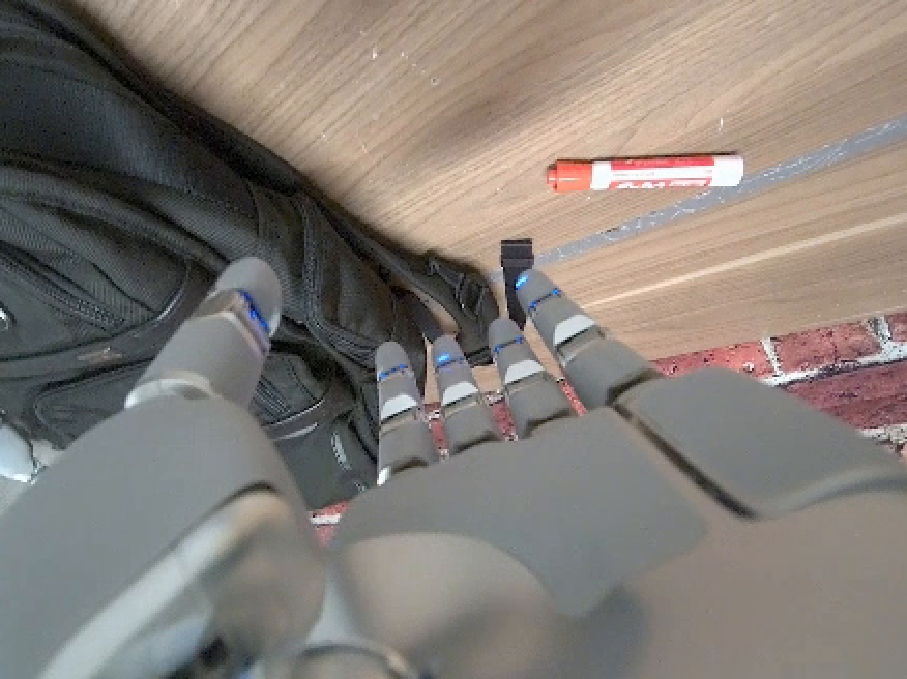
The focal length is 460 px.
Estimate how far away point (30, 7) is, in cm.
23.2
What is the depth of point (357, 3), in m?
0.237
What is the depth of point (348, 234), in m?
0.377
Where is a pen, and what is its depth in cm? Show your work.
Location: (642, 170)
Opposite edges: (545, 176), (744, 169)
Size in the image = √((744 − 545)² + (176 − 169)²) = 199 px
Real size ≈ 12.5 cm
Distance from the camera = focal length × real size ÷ size in the image = 460 × 12.5 ÷ 199 = 28.9 cm
